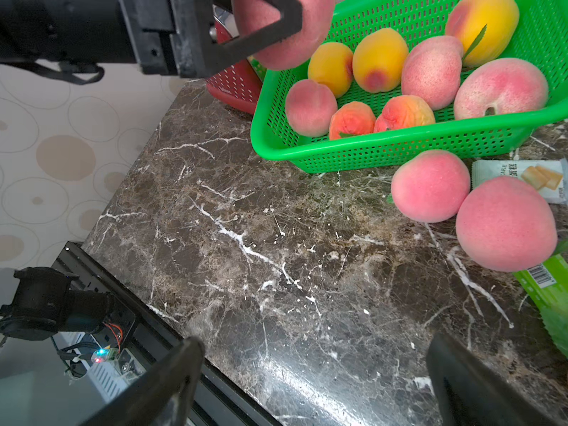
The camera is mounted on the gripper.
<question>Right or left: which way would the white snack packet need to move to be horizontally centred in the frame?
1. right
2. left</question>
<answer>2. left</answer>
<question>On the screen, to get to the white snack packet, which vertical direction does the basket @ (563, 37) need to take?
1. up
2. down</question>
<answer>2. down</answer>
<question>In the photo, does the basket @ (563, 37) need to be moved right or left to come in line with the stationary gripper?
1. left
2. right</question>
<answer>1. left</answer>
